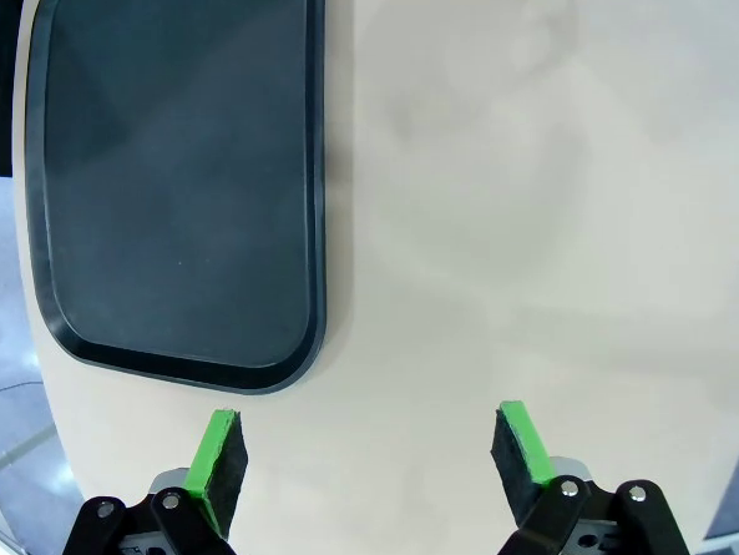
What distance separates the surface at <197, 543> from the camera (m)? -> 0.075 meters
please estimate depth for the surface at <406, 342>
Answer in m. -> 0.260 meters
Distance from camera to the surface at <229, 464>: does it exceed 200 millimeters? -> no
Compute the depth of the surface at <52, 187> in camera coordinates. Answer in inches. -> 11.7 inches
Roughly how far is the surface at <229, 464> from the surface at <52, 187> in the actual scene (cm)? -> 31.1 centimeters
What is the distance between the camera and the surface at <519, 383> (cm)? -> 25.0 centimeters
